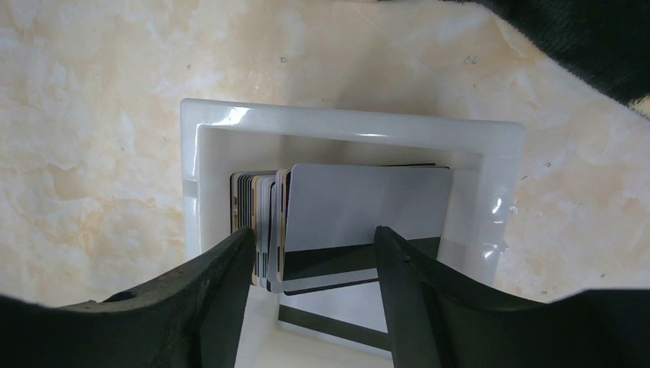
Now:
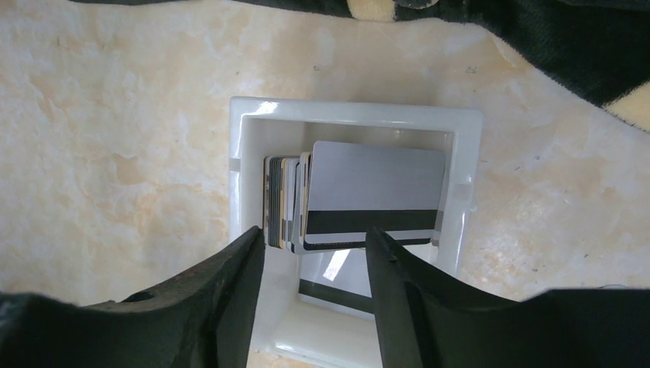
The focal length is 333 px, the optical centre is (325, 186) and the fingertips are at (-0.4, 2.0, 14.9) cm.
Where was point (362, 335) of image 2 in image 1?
[350, 365]
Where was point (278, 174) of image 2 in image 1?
[249, 196]
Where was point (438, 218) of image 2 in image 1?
[441, 246]
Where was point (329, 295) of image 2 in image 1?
[313, 323]
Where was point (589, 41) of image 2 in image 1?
[619, 23]
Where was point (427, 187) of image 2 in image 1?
[430, 212]
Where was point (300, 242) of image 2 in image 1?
[278, 279]
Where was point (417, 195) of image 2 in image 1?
[417, 222]
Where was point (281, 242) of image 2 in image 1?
[254, 278]
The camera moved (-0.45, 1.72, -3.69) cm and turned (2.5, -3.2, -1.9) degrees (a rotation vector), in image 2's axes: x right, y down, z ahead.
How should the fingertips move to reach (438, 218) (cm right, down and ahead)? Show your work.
Same point in image 1: (441, 246)
Lens distortion: small
Without the rotation = (441, 246) rotated by (-2.5, 3.2, 1.9) degrees = (461, 267)
Parallax in y = 267 - 218 = 49 px
Pixels from centre = 267 - 186 = 81 px
Depth = (focal length * move down - pixels from centre * move ahead) / parallax = (333 * 1.72 - 81 * (-3.69)) / 49 = (572.76 - (-298.89)) / 49 = 871.65 / 49 = 17.8 cm
Right of the camera = (x - centre x) * depth / focal length = (438 - 325) * 17.8 / 333 = 6.0 cm
Down from the camera = (y - centre y) * depth / focal length = (218 - 186) * 17.8 / 333 = 1.7 cm
From the fingertips = (right, down, depth) - fingertips = (6.0, 1.7, 17.8) - (-0.4, 2.0, 14.9) = (6.4, -0.3, 2.9) cm
Between the fingers? no
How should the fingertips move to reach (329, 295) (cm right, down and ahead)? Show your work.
Same point in image 1: (313, 323)
Lens distortion: small
Without the rotation = (313, 323) rotated by (-2.5, 3.2, 1.9) degrees = (327, 340)
Parallax in y = 340 - 295 = 45 px
Pixels from centre = 340 - 186 = 154 px
Depth = (focal length * move down - pixels from centre * move ahead) / parallax = (333 * 1.72 - 154 * (-3.69)) / 45 = (572.76 - (-568.26)) / 45 = 1141.02 / 45 = 25.4 cm
Right of the camera = (x - centre x) * depth / focal length = (329 - 325) * 25.4 / 333 = 0.3 cm
Down from the camera = (y - centre y) * depth / focal length = (295 - 186) * 25.4 / 333 = 8.3 cm
From the fingertips = (right, down, depth) - fingertips = (0.3, 8.3, 25.4) - (-0.4, 2.0, 14.9) = (0.7, 6.3, 10.5) cm
Between the fingers? no
